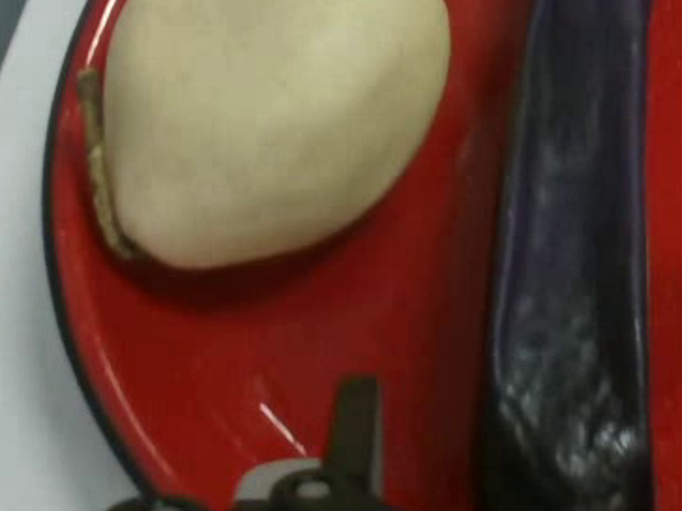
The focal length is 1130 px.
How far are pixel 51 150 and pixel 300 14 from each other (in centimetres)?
7.0

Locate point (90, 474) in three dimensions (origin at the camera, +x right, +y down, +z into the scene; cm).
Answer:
(-6.0, 5.3, 28.4)

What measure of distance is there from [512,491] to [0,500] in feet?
0.421

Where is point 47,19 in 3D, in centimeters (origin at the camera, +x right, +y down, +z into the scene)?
(-8.2, -6.7, 32.8)

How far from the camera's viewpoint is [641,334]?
23.8cm

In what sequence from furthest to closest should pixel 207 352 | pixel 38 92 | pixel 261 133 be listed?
pixel 38 92 → pixel 207 352 → pixel 261 133

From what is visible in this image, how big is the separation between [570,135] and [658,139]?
43 millimetres

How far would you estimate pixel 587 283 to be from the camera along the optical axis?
24.0cm

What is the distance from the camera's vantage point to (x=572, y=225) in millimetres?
244

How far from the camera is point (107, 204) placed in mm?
259

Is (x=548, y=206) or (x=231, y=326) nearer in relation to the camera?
(x=548, y=206)

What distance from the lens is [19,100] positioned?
0.321 meters

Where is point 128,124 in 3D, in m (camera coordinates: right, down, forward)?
(-0.046, -0.029, 0.250)

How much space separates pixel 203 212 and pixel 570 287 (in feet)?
0.265

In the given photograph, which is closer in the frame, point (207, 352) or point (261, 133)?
point (261, 133)

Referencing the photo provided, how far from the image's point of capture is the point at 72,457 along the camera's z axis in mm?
287

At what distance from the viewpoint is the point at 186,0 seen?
249mm

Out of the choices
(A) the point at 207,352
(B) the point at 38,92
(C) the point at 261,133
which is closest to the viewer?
(C) the point at 261,133

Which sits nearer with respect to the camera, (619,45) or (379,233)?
(619,45)

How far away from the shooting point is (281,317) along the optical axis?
28.5cm

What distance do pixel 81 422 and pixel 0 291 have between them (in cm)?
4.3

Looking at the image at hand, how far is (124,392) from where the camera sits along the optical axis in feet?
0.837
